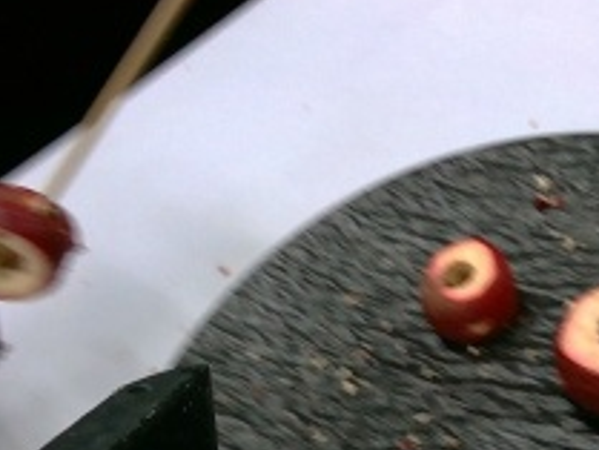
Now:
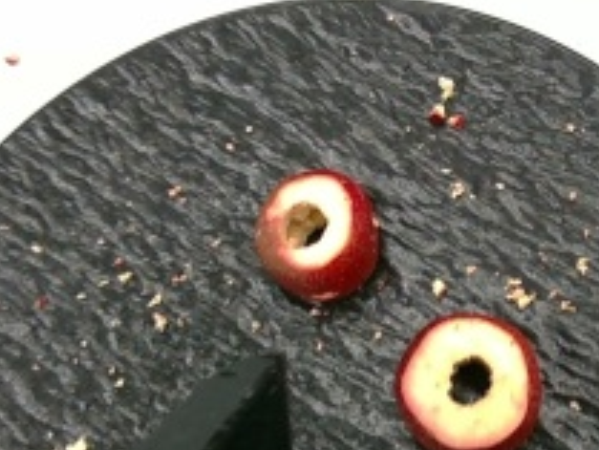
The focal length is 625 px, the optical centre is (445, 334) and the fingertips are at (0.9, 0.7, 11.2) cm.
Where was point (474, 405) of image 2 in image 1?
out of view
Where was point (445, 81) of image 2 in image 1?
[542, 180]
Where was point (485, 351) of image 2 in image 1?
out of view
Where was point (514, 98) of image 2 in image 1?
out of view
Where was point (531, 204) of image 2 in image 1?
out of view
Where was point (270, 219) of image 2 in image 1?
[431, 276]
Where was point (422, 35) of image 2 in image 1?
[518, 160]
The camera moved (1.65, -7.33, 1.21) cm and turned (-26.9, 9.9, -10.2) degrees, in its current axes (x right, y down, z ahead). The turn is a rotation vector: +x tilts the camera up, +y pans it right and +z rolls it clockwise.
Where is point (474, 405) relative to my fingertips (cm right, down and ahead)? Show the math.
Match in image 1: out of view, so can't triangulate
Depth by eye ≈ 12.4 cm
Right of the camera = (x - centre x) * depth / focal length = (474 - 445) * 12.4 / 625 = 0.6 cm
Down from the camera = (y - centre y) * depth / focal length = (405 - 334) * 12.4 / 625 = 1.4 cm
Offset = (right, down, depth) - fingertips = (0.6, 1.4, 12.4) - (0.9, 0.7, 11.2) = (-0.3, 0.7, 1.2) cm
If I closed now, would that point be between the fingertips? maybe
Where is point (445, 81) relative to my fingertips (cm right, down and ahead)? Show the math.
Match in image 1: (542, 180)
Lens distortion: small
Corrected for the turn = (542, 180) rotated by (26.9, -9.9, 10.2) degrees = (506, -179)
Parallax in y = -179 - 81 = -260 px
Pixels from centre = -179 - 334 = -513 px
Depth = (focal length * move down - pixels from centre * move ahead) / parallax = (625 * (-7.33) - (-513) * 1.21) / (-260) = (-4581.25 - (-620.73)) / (-260) = -3960.52 / (-260) = 15.2 cm
Right of the camera = (x - centre x) * depth / focal length = (445 - 445) * 15.2 / 625 = 0.0 cm
Down from the camera = (y - centre y) * depth / focal length = (81 - 334) * 15.2 / 625 = -6.2 cm
Offset = (right, down, depth) - fingertips = (0.0, -6.2, 15.2) - (0.9, 0.7, 11.2) = (-0.9, -6.9, 4.0) cm
If I closed now, would that point be between the fingertips? no
